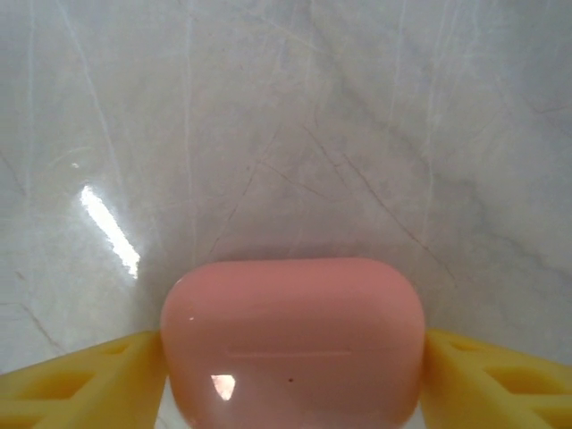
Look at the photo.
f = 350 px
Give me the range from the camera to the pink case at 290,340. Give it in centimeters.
The distance between the lens and the pink case at 290,340 is 7.2 cm.
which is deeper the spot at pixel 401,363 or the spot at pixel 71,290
Of the two, the spot at pixel 401,363 and the spot at pixel 71,290, the farther is the spot at pixel 71,290.
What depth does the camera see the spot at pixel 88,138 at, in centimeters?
Looking through the camera, the spot at pixel 88,138 is about 8.6 cm away.
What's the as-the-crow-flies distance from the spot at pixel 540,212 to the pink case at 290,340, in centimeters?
From the spot at pixel 540,212 to the pink case at 290,340 it is 6.7 cm.
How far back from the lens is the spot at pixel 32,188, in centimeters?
The distance from the camera to the spot at pixel 32,188 is 9.0 cm.
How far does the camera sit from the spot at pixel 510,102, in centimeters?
The spot at pixel 510,102 has a depth from the camera of 7.9 cm.
